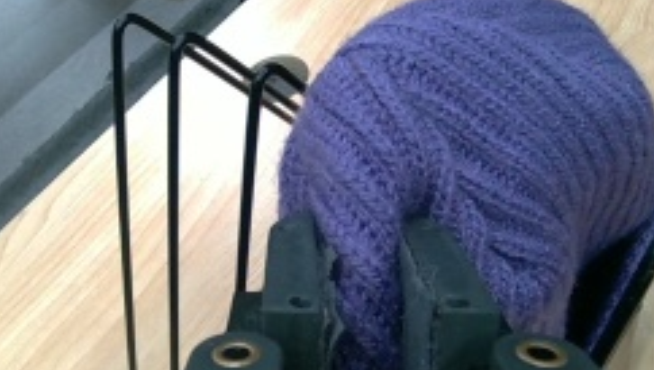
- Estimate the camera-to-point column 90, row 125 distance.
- 53.2 in from the camera.
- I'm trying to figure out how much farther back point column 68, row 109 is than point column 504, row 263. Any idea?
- My estimate is 50.6 in.
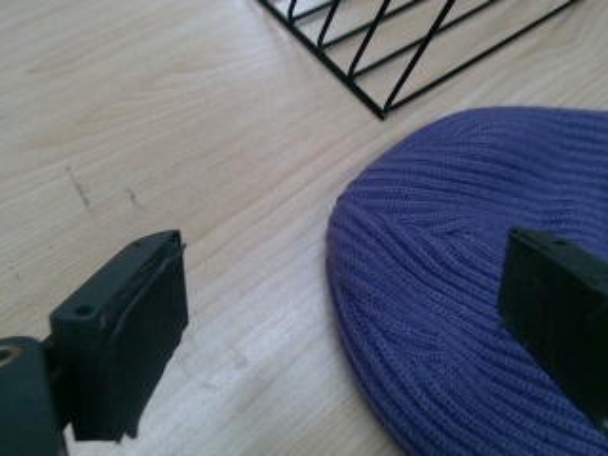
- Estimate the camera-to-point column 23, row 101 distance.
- 9.4 in from the camera.
